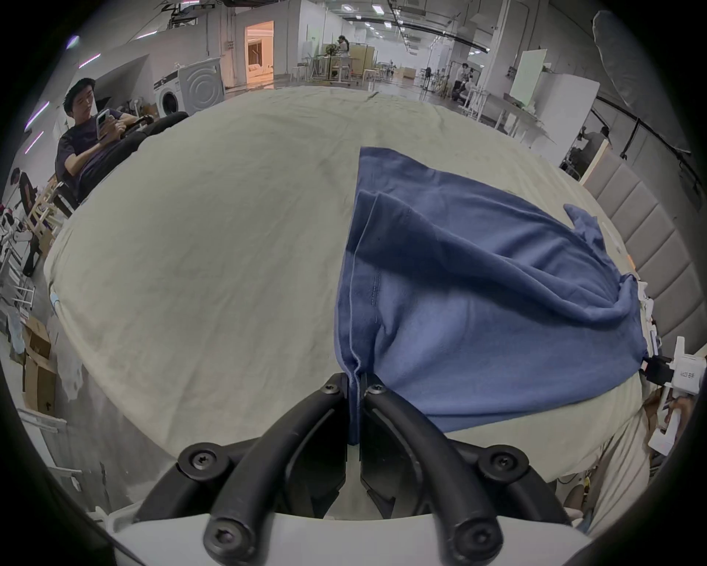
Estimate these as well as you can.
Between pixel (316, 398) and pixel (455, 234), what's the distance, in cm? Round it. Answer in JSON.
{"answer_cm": 18}

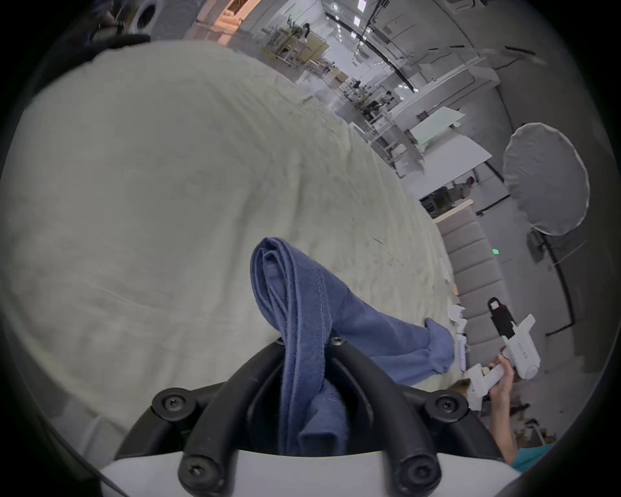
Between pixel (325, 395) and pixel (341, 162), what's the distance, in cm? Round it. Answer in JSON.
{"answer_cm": 57}

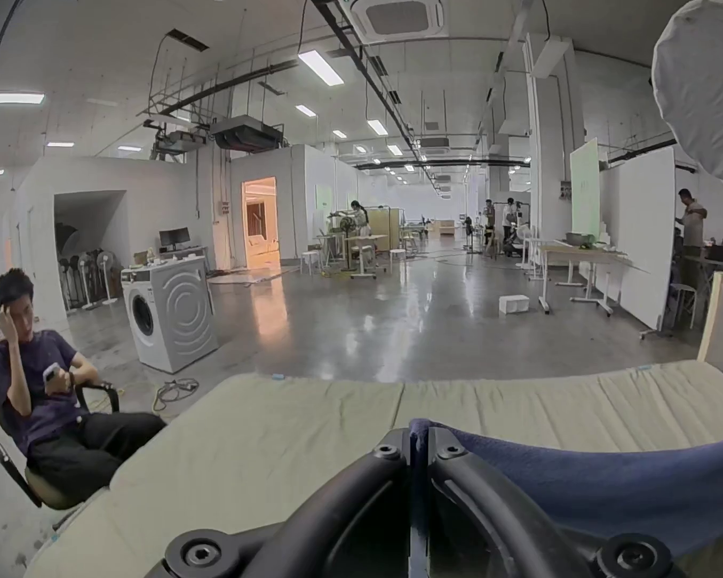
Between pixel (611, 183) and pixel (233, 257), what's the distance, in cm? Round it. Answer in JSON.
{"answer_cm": 793}

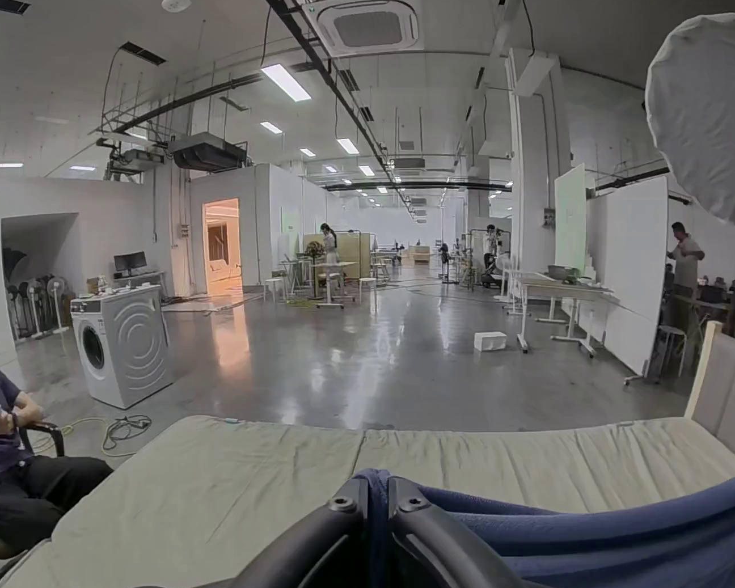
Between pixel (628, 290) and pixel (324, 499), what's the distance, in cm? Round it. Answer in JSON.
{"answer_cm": 324}

